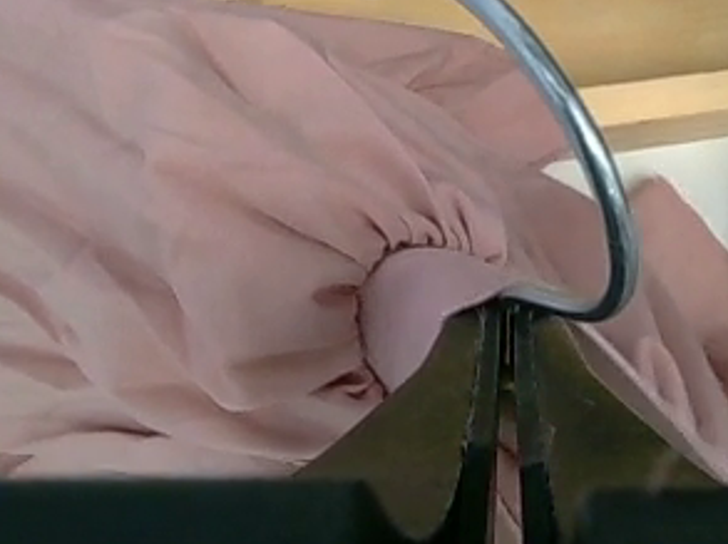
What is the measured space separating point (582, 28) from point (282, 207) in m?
0.239

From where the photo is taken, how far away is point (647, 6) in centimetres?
41.8

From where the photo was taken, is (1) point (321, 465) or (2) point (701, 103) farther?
(2) point (701, 103)

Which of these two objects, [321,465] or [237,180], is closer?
[321,465]

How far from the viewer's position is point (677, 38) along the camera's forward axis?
0.417m

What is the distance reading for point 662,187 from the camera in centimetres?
38.3

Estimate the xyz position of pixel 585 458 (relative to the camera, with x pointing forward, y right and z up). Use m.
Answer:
(0.082, 0.019, -0.016)

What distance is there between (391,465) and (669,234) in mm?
315

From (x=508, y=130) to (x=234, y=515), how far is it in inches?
12.94

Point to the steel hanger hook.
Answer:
(562, 110)

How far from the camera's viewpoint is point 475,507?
7.0 cm

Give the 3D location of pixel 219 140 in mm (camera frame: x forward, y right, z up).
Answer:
(225, -32, 30)

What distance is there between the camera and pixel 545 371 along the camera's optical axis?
10.6 centimetres

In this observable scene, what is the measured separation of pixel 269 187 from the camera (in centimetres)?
22.2

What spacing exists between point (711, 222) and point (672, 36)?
8.7cm

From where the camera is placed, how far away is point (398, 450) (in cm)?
8.7

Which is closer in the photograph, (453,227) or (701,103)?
(453,227)

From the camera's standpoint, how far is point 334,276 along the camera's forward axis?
0.732 ft
